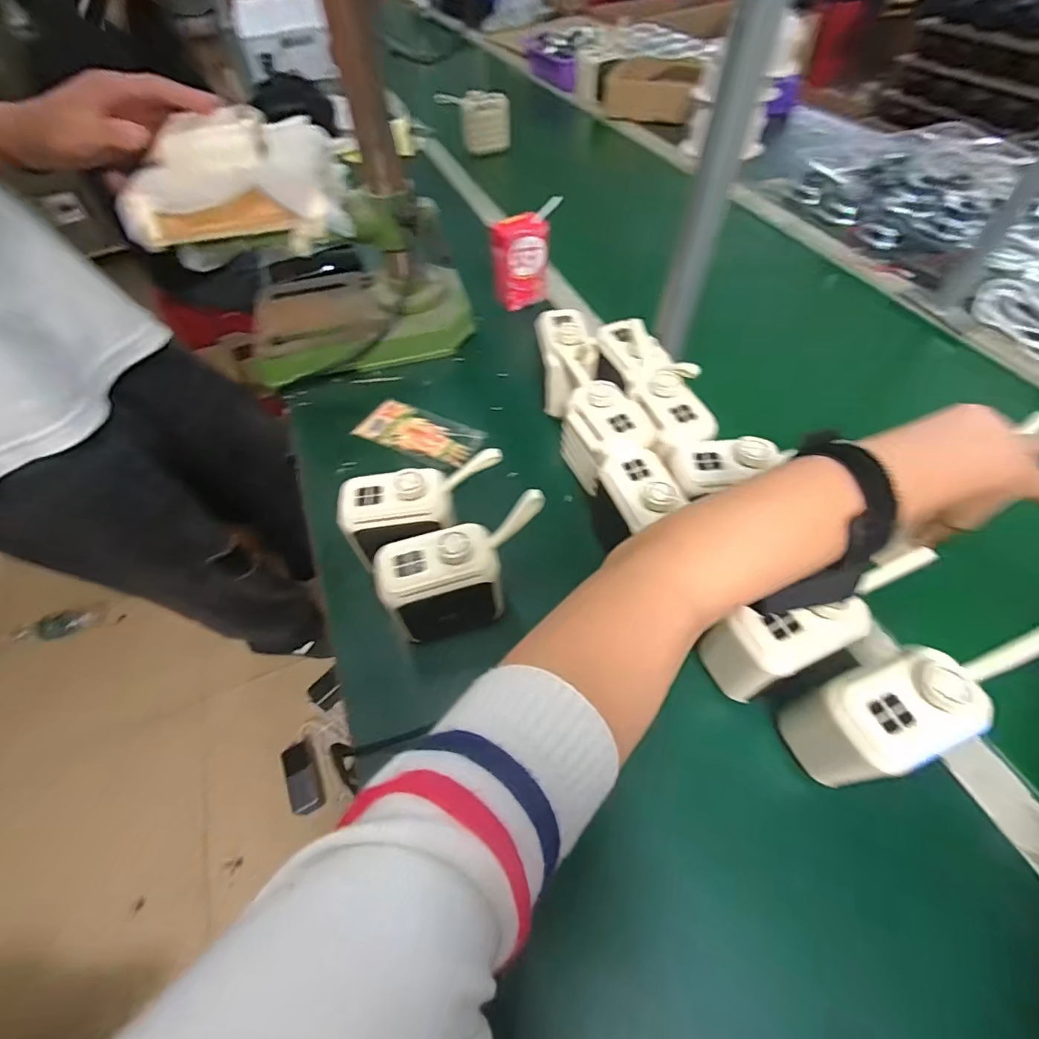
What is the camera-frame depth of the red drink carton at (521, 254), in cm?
64.7
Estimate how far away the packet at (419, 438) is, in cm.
54.1
